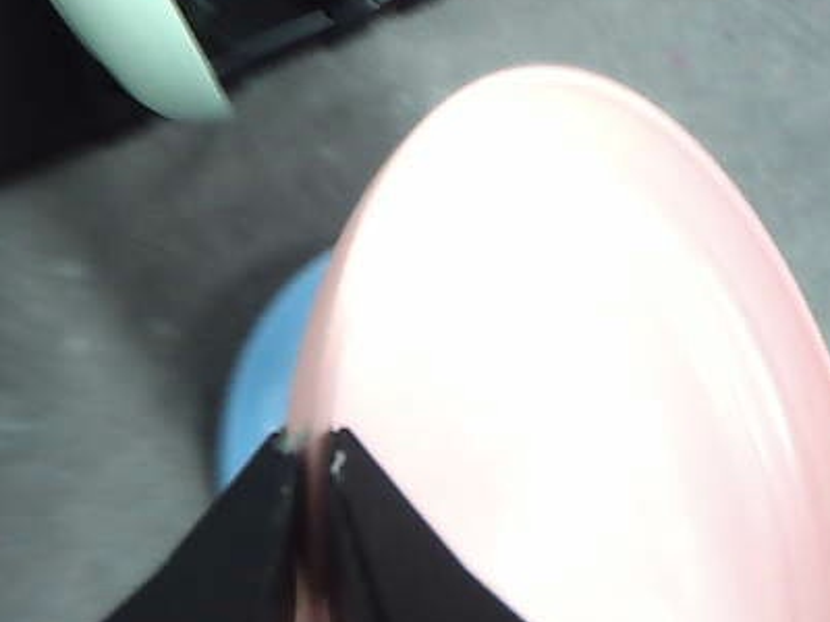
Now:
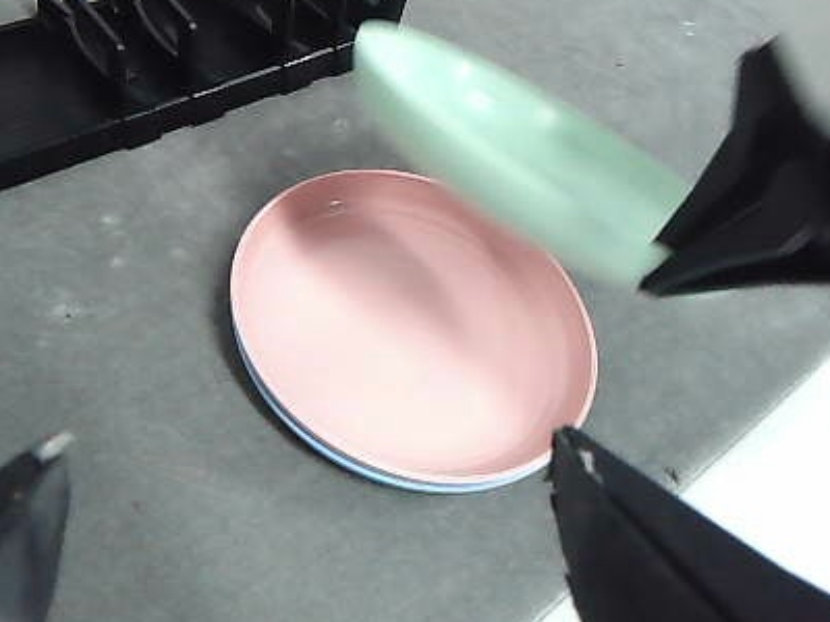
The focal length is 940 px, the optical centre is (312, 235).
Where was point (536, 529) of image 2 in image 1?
out of view
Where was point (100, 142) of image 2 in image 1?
[63, 143]
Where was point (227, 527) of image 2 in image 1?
out of view
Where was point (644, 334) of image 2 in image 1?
hidden
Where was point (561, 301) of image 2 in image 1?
hidden
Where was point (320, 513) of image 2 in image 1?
out of view
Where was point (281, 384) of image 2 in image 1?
hidden
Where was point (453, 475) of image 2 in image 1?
out of view
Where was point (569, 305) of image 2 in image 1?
hidden
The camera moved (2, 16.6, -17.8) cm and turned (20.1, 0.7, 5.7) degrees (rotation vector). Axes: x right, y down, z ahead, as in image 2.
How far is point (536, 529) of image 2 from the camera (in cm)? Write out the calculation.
Match in image 1: out of view, so can't triangulate
Depth ≈ 46.6 cm
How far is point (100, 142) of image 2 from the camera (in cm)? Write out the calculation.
Match in image 1: (63, 143)
Lens distortion: small
With the camera's turn undone = (63, 143) rotated by (-20.1, -0.7, -5.7) degrees = (51, 505)
Parallax in y = 505 − 142 = 363 px
Pixels from centre = 505 − 235 = 270 px
Depth = (focal length × move down − pixels from centre × move ahead) / parallax = (940 × 16.6 − 270 × (-17.8)) / 363 = (15604 − (-4806)) / 363 = 20410 / 363 = 56.2 cm
